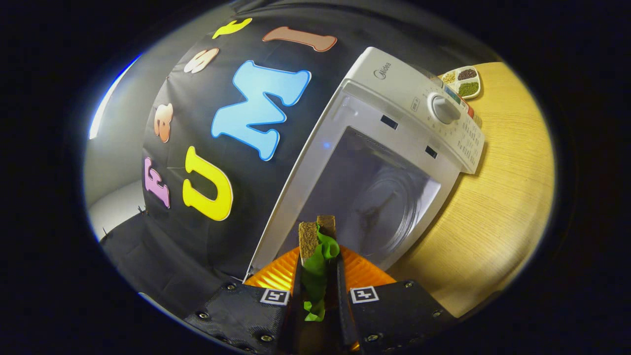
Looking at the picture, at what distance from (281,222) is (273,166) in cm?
39.2

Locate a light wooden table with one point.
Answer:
(498, 207)

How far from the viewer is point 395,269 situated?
0.743ft

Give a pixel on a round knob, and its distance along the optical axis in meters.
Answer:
[444, 110], 0.118 meters

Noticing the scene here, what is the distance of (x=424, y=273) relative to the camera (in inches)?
6.58

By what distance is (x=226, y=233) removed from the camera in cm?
62.3

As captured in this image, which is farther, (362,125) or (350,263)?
(362,125)

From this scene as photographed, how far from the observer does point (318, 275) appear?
0.318 ft

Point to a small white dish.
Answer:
(463, 81)

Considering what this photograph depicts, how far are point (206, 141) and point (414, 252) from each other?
2.460ft

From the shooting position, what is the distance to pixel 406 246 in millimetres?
219

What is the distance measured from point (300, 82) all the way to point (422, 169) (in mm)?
469

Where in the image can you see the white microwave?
[383, 162]

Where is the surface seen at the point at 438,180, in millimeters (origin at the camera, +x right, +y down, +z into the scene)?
(163, -5, 179)

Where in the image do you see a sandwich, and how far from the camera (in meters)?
(317, 246), 0.114 meters

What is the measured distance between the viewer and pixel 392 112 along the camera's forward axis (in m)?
0.14

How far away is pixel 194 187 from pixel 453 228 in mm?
863

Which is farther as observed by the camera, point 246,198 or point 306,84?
point 246,198

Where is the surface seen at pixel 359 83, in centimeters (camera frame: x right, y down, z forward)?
(3.7, -10.8, 12.0)

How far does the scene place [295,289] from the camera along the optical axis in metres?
0.07

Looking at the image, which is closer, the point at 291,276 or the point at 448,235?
the point at 291,276

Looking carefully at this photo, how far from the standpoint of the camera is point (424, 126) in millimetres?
137

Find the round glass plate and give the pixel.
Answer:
[390, 207]
